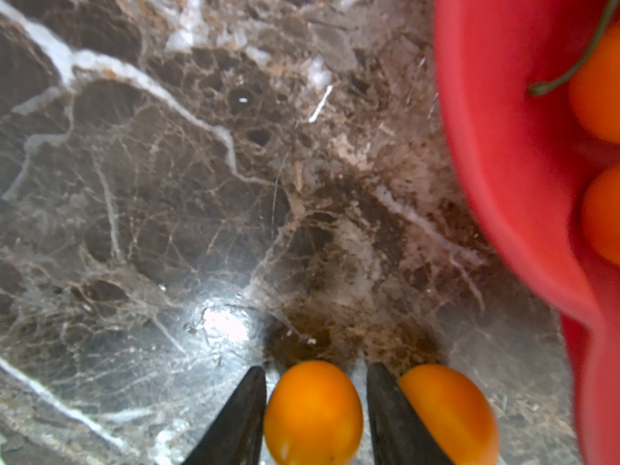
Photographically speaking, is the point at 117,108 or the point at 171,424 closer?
the point at 117,108

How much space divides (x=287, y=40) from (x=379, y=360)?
11.1 cm

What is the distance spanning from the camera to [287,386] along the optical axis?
0.273 feet

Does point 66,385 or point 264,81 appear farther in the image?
point 66,385

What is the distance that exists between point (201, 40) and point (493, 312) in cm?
13.6

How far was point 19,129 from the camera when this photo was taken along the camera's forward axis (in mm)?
88

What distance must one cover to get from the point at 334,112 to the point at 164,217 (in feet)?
0.224

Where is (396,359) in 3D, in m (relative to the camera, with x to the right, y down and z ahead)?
(0.034, 0.047, 0.102)

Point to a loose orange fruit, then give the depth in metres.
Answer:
(313,414), 0.077 metres

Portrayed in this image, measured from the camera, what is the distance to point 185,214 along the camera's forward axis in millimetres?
93

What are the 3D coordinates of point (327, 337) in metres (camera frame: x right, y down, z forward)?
(0.007, 0.038, 0.101)

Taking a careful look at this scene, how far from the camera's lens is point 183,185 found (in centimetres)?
9.1

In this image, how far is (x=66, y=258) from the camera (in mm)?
96

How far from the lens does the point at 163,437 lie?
0.361ft

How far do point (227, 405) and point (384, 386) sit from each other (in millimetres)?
47

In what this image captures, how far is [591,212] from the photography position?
77 mm

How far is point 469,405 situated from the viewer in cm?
8.2
